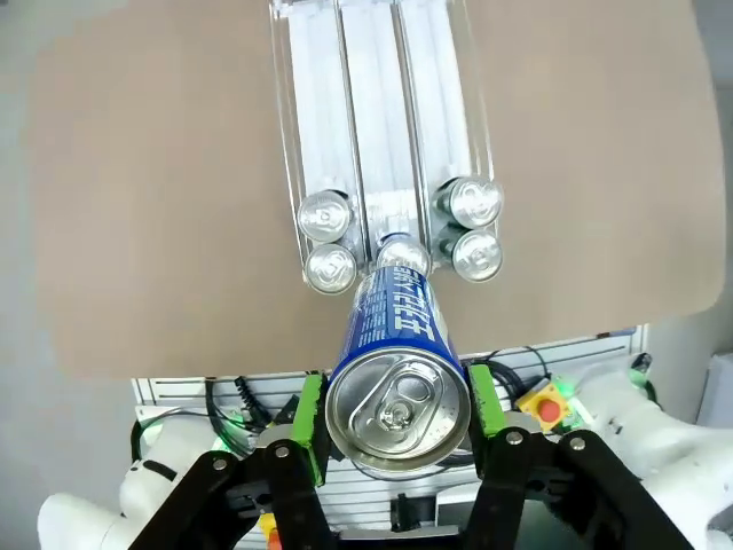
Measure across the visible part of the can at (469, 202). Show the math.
Actual size ~ 5.0 cm
Opposite edges: (469, 177), (469, 228)
Size in pixels = 228 - 177 = 51 px
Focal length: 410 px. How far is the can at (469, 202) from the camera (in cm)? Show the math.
Distance = focal length * actual size / size in pixels = 410 * 5.0 / 51 = 40.2 cm
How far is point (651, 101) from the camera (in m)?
0.479
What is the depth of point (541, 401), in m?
0.667
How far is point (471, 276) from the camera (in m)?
0.397
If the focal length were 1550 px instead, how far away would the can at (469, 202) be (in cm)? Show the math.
Distance = focal length * actual size / size in pixels = 1550 * 5.0 / 51 = 152.0 cm
